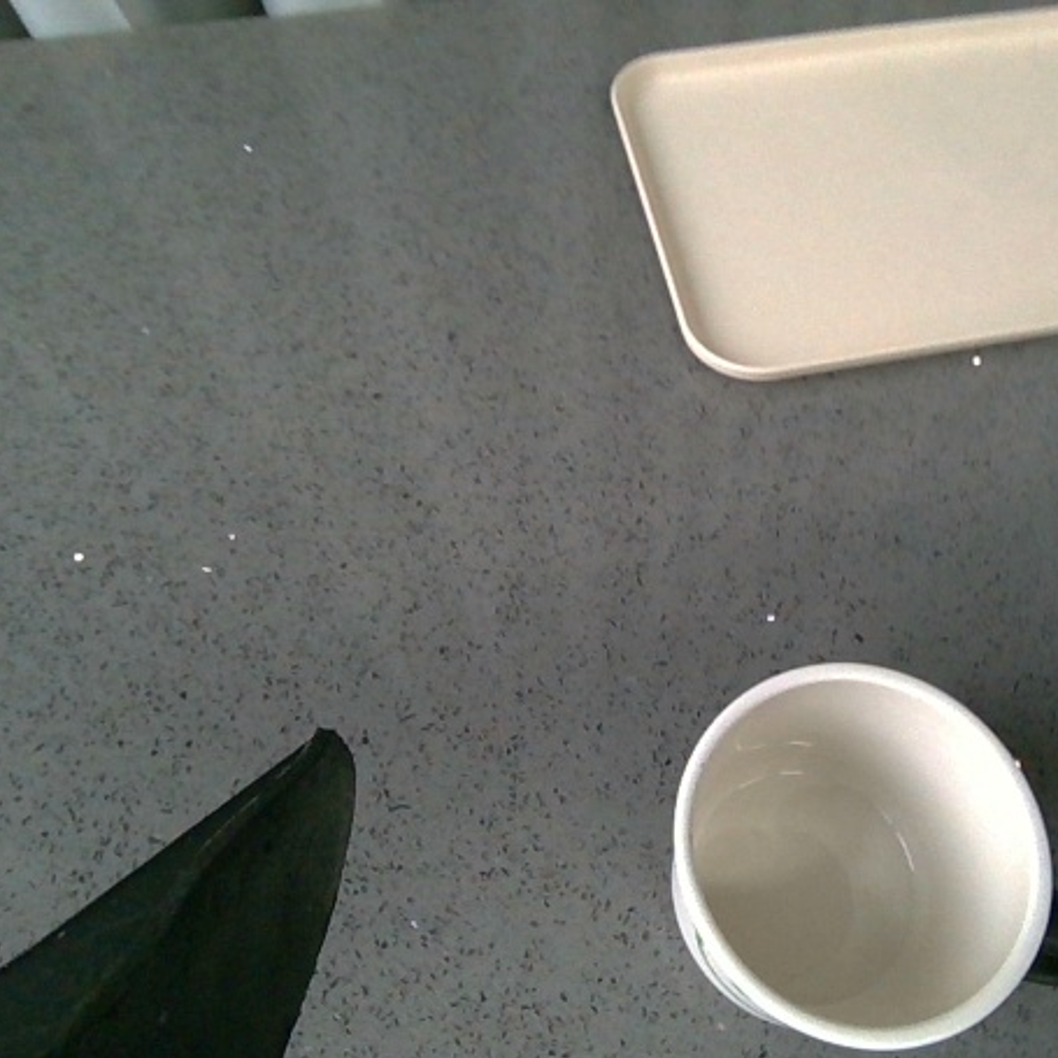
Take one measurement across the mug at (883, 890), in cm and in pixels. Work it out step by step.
True size: about 8.9 cm
Endpoints: (803, 669), (938, 1040)
Size in the image = sqrt((938 - 803)^2 + (1040 - 669)^2) = 395 px
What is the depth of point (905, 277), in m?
0.429
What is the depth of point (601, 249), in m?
0.434
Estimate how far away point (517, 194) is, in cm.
45.1
